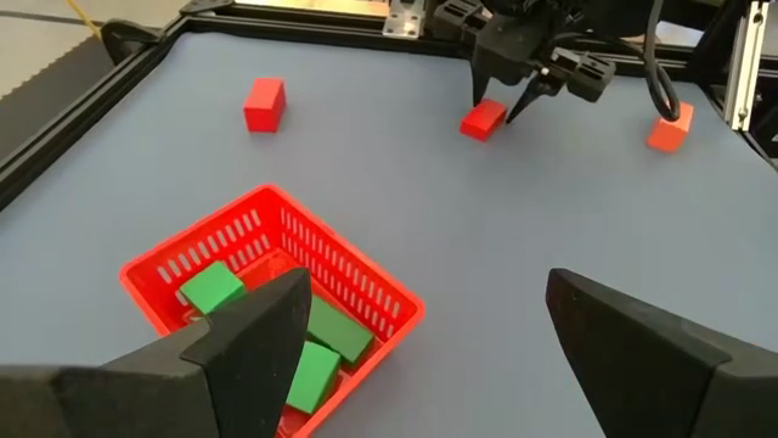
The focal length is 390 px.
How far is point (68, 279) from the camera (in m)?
0.289
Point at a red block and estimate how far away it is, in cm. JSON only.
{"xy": [263, 107], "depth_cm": 39.6}
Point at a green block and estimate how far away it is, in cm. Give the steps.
Position in the image: (320, 360)
Edges: (304, 412), (324, 347)
Size in pixels = √((324 − 304)² + (412 − 347)²) = 68 px
Actual size ≈ 3.7 cm
Depth = focal length × actual size ÷ size in pixels = 390 × 3.7 ÷ 68 = 21.2 cm
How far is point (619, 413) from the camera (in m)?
0.078
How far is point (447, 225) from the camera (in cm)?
34.3
